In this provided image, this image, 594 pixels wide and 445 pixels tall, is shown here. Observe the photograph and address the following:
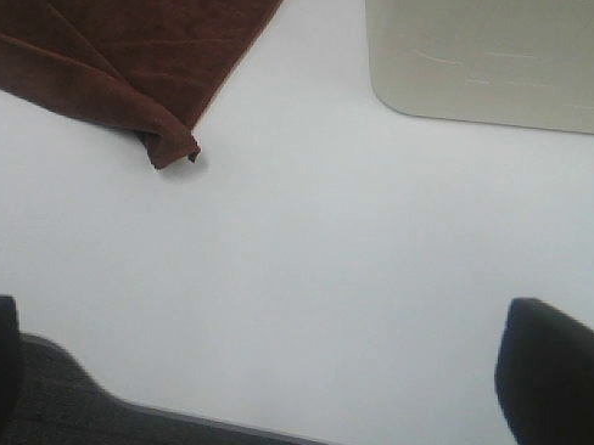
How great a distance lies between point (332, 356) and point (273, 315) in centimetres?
4.2

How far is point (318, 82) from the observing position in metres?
0.469

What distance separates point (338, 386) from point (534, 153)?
0.774ft

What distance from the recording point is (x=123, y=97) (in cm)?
40.8

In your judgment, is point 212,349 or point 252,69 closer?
point 212,349

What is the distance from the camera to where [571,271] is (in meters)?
0.418

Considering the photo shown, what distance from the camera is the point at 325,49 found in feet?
1.599

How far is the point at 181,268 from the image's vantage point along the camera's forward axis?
1.240 ft

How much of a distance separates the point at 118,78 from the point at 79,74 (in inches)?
1.06

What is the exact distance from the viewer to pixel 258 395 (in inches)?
13.71

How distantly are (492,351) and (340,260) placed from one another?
0.105 m

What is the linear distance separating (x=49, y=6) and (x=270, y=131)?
0.194 metres

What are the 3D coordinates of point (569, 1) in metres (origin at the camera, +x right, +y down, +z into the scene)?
(0.153, -0.125, 0.350)

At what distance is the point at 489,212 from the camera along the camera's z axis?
0.433 m

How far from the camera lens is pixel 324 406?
35.1 centimetres

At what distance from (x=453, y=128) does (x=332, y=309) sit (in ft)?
0.589

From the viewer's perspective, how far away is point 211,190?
16.08 inches

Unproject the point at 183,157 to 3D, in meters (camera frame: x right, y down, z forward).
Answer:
(-0.079, -0.045, 0.417)

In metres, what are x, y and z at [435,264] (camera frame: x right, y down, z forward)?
(0.089, 0.027, 0.406)
